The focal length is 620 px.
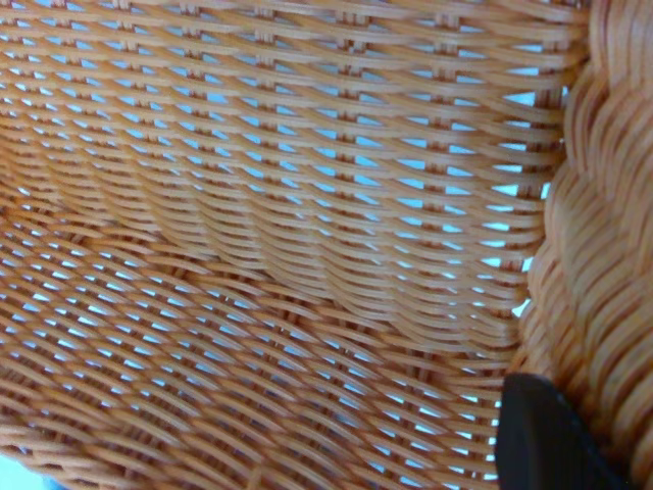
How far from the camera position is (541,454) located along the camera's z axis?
0.094 metres

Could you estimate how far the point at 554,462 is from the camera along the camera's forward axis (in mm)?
93

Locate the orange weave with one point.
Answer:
(255, 255)

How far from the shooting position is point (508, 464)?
113 millimetres

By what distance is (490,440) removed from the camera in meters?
0.222

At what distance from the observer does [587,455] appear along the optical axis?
95mm

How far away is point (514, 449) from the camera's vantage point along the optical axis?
10.8 cm
